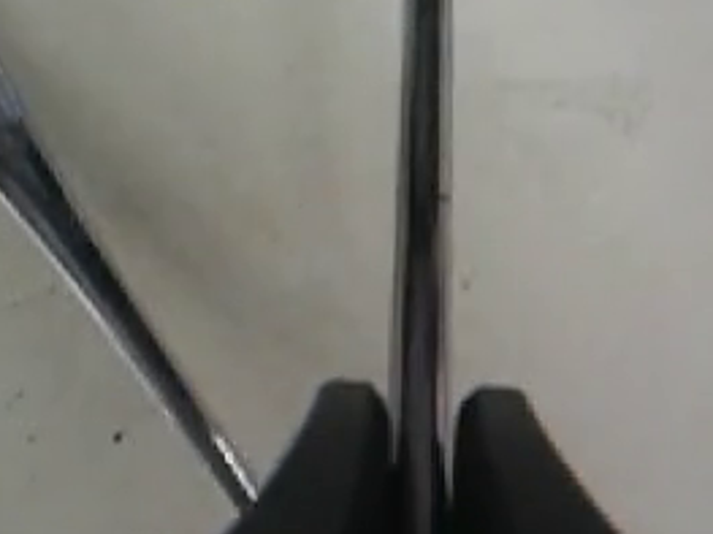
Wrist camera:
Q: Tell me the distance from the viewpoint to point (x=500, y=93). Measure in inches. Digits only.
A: 8.6
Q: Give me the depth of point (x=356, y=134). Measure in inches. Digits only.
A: 8.6
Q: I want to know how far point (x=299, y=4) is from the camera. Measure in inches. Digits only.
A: 8.3
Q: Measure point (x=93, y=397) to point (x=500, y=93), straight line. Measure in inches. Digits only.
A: 3.3
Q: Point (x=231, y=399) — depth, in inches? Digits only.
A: 9.0
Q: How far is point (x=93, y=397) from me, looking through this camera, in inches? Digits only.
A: 8.9
